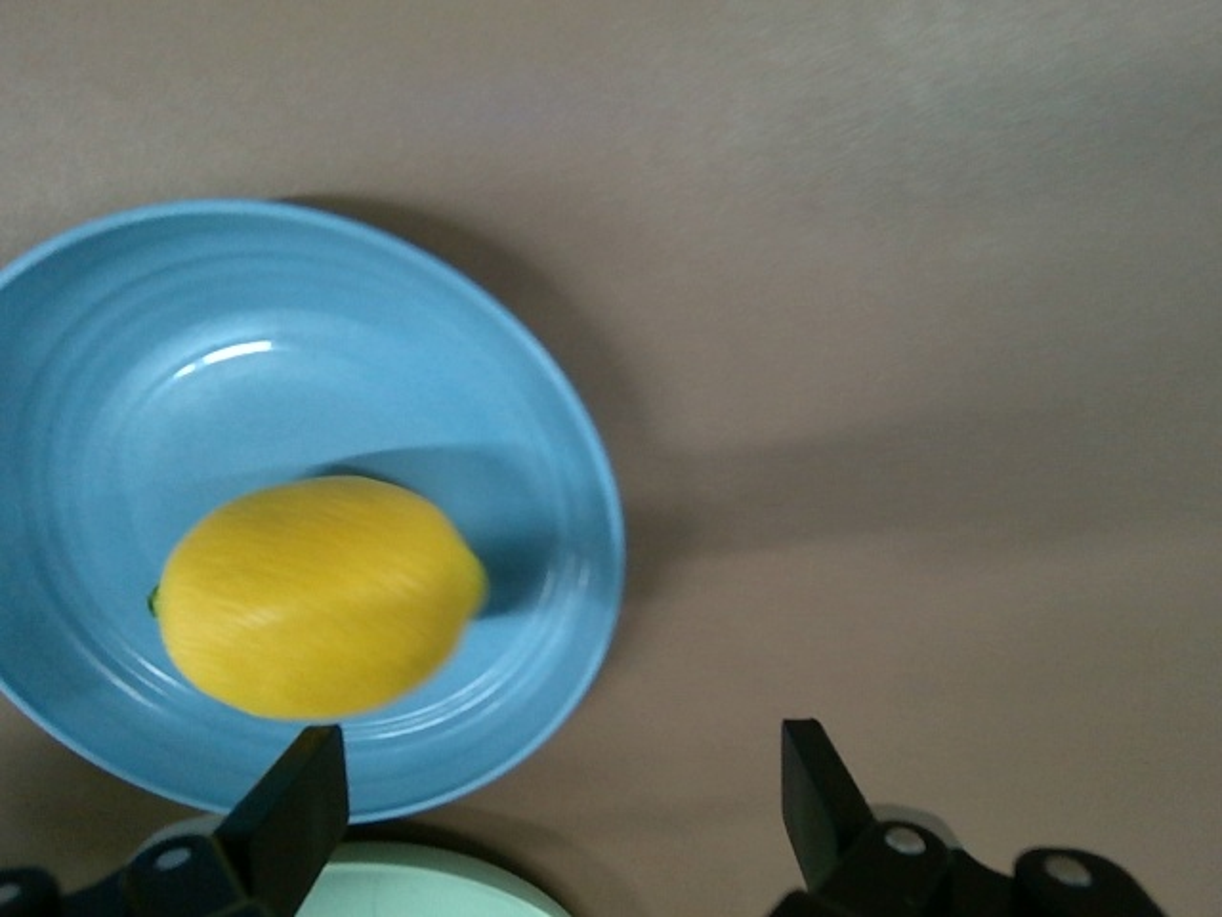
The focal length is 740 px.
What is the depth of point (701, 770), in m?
0.28
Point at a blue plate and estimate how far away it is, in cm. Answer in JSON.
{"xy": [205, 352], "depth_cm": 20.6}
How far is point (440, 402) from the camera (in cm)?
21.1
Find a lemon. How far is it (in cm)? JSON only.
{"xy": [319, 593], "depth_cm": 17.5}
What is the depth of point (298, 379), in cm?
20.9
